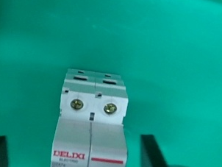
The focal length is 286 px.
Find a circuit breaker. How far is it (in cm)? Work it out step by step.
Location: (90, 151)
Edges: (53, 142), (126, 149)
Span in pixels = √((126 − 53)² + (149 − 142)²) = 73 px
True span ≈ 3.5 cm
Depth = focal length × true span / span in pixels = 286 × 3.5 / 73 = 13.7 cm
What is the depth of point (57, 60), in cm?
18.7
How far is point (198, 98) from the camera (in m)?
0.193
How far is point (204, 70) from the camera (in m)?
0.188
